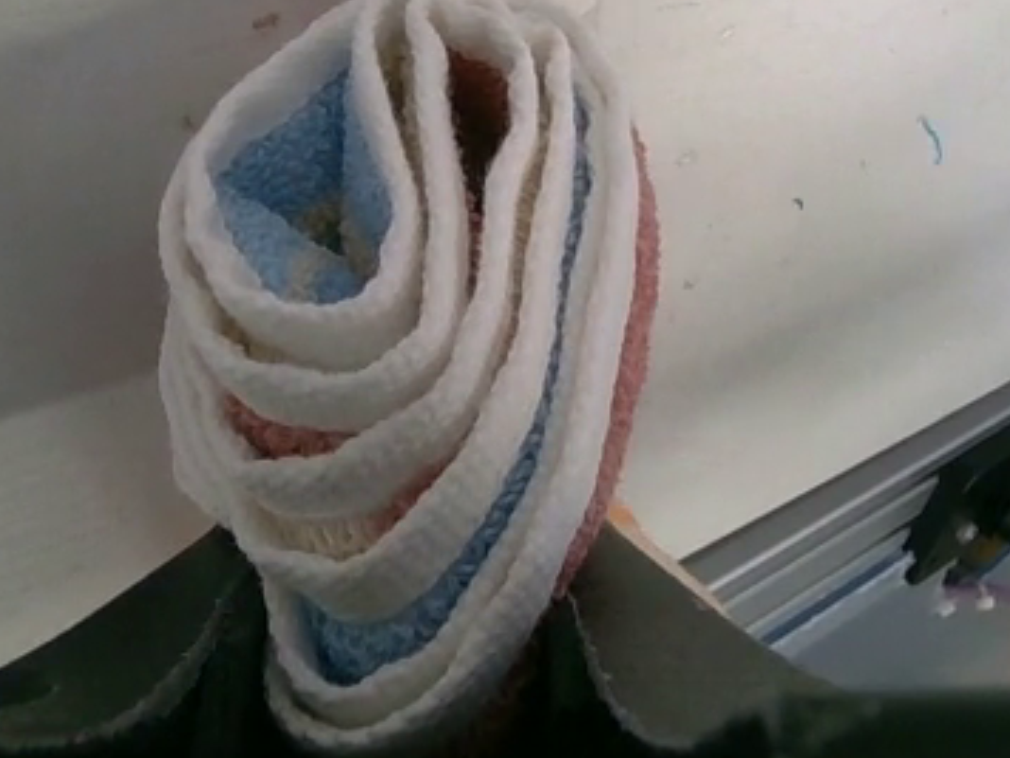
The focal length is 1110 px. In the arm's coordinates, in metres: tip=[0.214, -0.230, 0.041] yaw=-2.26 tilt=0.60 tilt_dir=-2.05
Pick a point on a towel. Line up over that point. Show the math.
Towel: pixel (407, 220)
Where the gripper would land: (316, 305)
Error right in the image ≈ -0.011 m (measured parallel to the ground, though from here the point appears right of the landing spot)
Error up in the image ≈ 0.054 m
Image right, in the arm's axes = (cos(yaw), sin(yaw)) = (cos(-2.26), sin(-2.26)) = (-0.636, -0.772)
Image up, in the arm's axes = (-sin(yaw), cos(yaw)) = (0.772, -0.636)
Move = error right × image right + error up × image up = -0.011 × (-0.636, -0.772) + 0.054 × (0.772, -0.636) = (0.049, -0.026) m
Target = tip + move = (0.214, -0.230) + (0.049, -0.026) = (0.263, -0.256) m
Distance to move = √(0.049² + (-0.026)²) = 0.055 m
Lined up already (within 0.02 m)? 0.055 ≥ 0.02, so no
